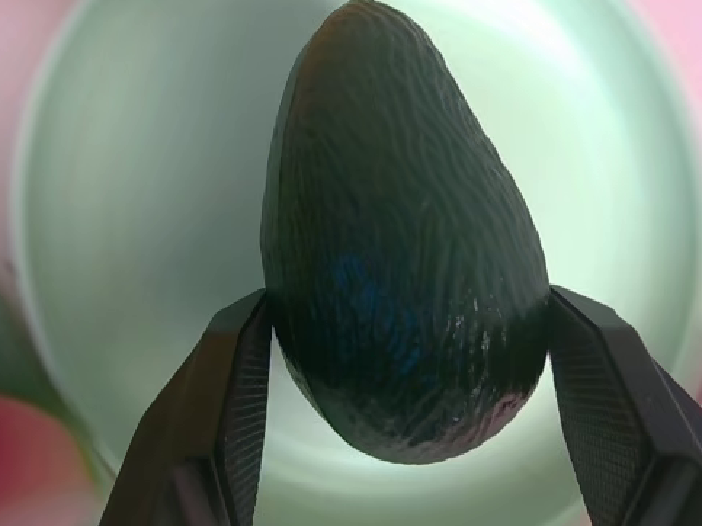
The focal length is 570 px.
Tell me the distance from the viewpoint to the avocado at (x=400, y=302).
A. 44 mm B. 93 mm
B
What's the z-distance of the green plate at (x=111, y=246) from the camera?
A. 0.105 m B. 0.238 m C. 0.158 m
C
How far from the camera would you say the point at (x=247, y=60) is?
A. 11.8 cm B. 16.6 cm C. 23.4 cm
B
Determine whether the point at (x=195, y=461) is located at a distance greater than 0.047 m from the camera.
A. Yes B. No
A
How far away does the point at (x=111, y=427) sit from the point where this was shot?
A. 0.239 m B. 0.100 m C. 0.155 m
C
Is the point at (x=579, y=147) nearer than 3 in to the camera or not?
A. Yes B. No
B
